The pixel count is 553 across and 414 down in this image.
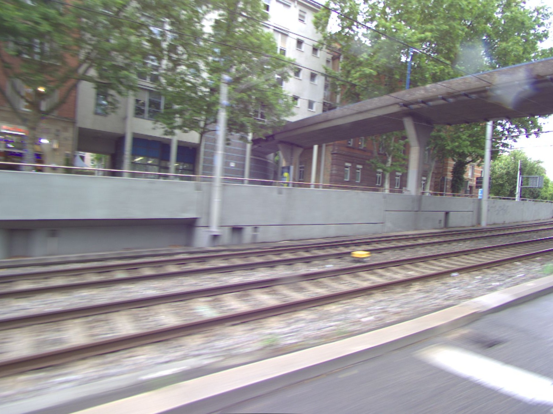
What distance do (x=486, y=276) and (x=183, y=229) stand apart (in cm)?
925

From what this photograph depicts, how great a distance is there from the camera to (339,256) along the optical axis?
36.1 feet

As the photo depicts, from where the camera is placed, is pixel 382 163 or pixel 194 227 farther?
pixel 382 163

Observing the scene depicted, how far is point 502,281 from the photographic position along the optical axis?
6.87 m

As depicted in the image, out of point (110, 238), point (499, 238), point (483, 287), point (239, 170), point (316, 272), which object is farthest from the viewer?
point (239, 170)

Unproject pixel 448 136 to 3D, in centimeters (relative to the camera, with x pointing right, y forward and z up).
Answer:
(1730, 3502, 682)

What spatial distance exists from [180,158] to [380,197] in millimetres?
20188

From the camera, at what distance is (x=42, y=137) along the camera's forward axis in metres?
22.9

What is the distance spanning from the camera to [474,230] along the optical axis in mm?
19404

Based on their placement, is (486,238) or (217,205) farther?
(486,238)

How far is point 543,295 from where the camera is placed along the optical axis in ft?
21.0

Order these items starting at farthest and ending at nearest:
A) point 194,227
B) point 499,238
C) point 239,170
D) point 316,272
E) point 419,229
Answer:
point 239,170
point 419,229
point 499,238
point 194,227
point 316,272

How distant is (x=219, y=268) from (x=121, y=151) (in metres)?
23.7

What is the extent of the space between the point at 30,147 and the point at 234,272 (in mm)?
17063

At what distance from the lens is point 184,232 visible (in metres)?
12.2

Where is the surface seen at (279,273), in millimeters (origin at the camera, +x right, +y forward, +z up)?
(59, 8542, -1596)

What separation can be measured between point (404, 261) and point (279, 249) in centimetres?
389

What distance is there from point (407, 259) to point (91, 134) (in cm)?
2816

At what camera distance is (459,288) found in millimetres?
6524

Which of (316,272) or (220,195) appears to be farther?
(220,195)

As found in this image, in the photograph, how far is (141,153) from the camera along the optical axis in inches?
1133

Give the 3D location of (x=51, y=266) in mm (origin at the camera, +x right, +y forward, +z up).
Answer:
(-5878, 8647, -1502)

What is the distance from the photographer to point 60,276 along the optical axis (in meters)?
7.72
